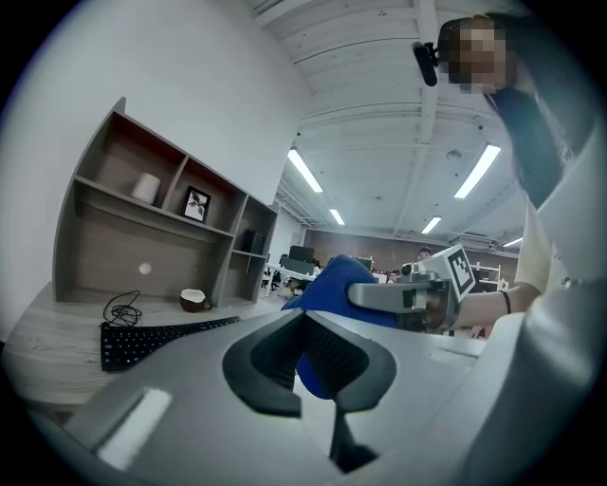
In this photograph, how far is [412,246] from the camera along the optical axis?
14.253 ft

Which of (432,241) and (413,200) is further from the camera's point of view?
(432,241)

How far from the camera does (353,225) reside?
5162 mm

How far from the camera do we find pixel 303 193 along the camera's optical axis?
396.3cm

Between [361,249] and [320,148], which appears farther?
[361,249]

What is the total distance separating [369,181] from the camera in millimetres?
2780

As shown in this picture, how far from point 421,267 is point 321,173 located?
315.2 centimetres

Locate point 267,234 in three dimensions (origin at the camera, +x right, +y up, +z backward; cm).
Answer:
(-21.0, 4.2, -85.6)

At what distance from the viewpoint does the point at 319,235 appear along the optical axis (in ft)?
17.922

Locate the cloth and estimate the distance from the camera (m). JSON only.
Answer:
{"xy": [332, 280], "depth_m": 0.165}

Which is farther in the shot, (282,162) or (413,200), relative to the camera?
(413,200)

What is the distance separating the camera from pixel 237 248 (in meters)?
0.790

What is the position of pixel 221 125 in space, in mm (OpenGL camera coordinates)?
(-432, 622, -579)

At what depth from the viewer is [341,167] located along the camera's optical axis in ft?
8.569

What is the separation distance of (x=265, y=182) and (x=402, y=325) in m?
1.020

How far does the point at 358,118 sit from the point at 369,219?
3.465m

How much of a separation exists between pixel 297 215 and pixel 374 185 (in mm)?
2708

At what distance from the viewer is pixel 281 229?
15.770 feet
